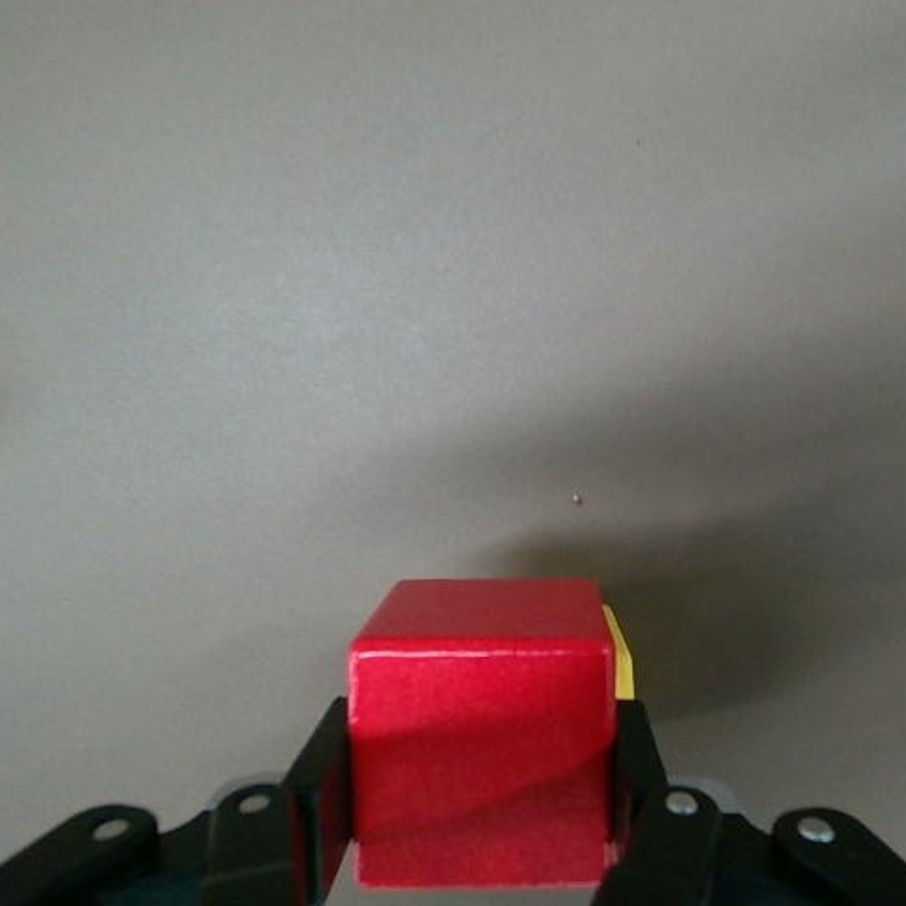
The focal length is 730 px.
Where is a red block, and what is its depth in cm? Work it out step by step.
Location: (482, 678)
Edge pixels: (350, 733), (614, 733)
Span in pixels = 614 - 350 = 264 px
True span: about 5.0 cm
Distance = focal length * true span / span in pixels = 730 * 5.0 / 264 = 13.8 cm
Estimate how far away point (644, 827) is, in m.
0.109
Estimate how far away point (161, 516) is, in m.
0.257
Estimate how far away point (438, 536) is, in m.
0.261
